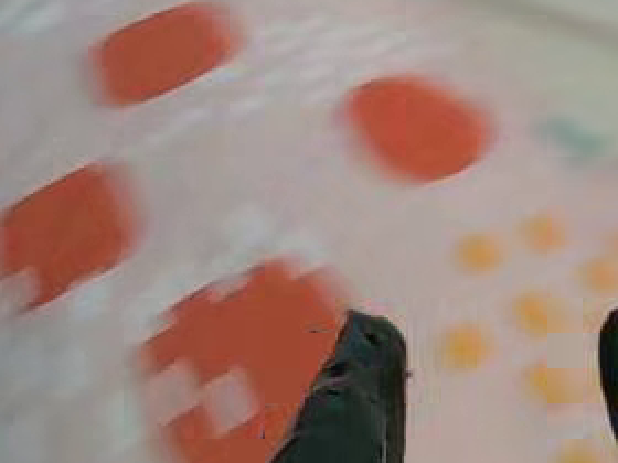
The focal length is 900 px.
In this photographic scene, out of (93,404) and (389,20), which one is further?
(389,20)

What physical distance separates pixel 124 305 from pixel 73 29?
0.155m

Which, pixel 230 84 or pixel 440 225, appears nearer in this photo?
pixel 440 225

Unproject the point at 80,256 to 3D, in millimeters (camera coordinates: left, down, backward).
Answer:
(72, 9, -296)

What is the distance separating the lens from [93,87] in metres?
0.355

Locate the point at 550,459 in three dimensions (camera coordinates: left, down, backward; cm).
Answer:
(-6.3, 6.0, -22.9)

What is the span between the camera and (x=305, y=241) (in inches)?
10.99

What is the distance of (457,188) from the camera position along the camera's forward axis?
0.972 ft

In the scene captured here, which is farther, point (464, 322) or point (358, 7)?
point (358, 7)

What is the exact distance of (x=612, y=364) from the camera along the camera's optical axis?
9.9 cm

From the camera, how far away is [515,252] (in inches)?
10.94

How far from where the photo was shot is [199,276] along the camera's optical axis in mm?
277

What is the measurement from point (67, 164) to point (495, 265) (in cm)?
15.6

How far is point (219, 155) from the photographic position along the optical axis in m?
0.311

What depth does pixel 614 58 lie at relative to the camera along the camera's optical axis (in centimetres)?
52.4

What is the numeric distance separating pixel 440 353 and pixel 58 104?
7.32 inches

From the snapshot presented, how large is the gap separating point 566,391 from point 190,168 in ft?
0.474

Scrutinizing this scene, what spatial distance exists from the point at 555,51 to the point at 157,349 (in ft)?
1.182

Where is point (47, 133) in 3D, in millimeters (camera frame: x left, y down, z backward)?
(95, -35, -345)

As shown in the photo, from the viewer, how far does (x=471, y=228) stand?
0.283m
